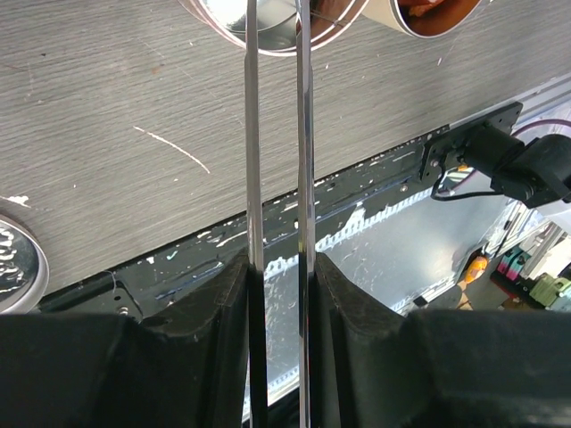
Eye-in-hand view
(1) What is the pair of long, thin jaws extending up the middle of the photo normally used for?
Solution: It is normally used for gripping and picking up objects.
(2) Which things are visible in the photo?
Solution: The photo shows a gripper with two long jaws, a worn wooden-looking surface with a dark edge, a pinkish round container, a tan cylindrical container, a round metallic object, a black device with a cable, and assorted colourful items in the background.
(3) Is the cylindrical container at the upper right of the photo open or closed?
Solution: Open
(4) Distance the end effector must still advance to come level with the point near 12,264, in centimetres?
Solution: Approx. 6.0 cm
